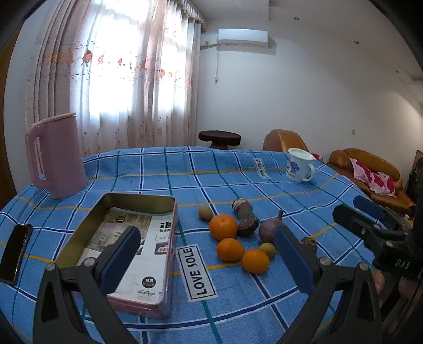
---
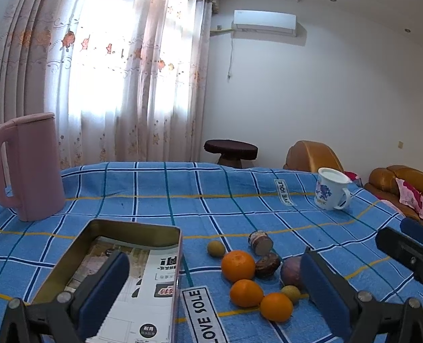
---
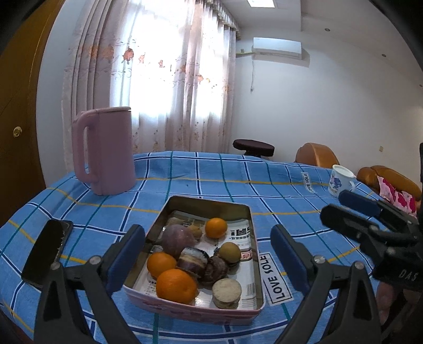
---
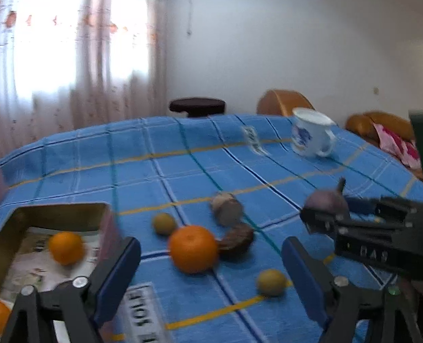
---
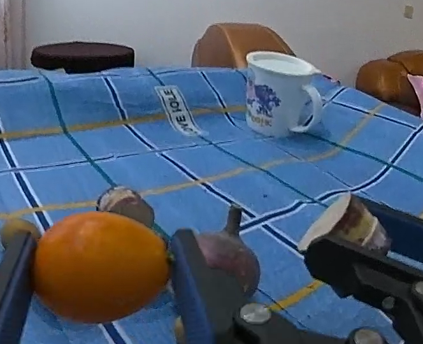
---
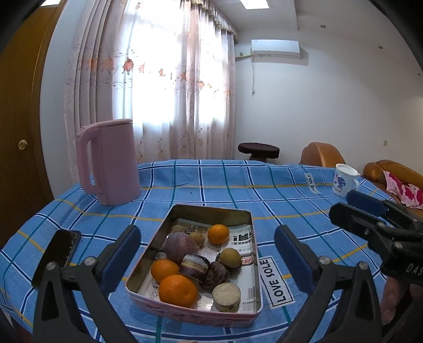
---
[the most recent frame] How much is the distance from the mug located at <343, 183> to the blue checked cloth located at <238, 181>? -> 0.387 m
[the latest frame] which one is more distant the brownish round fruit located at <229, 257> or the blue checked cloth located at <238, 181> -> the blue checked cloth
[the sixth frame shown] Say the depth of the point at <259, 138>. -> 2.533 m
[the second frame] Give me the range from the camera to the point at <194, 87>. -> 2.291 m
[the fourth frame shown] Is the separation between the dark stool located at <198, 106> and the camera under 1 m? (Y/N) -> N
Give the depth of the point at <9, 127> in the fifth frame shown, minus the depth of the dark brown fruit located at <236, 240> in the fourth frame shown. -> 0.206 m
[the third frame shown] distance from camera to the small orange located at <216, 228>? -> 0.254 m
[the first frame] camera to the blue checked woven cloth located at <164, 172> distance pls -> 0.468 m
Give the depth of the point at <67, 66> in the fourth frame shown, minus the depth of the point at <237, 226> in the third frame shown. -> 0.649 m
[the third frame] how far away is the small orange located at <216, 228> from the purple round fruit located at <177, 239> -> 0.079 m
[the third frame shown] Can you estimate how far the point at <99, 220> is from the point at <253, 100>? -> 2.699 m
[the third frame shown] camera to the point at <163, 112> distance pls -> 1.273 m
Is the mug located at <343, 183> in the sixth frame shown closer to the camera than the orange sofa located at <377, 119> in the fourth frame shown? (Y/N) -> Y
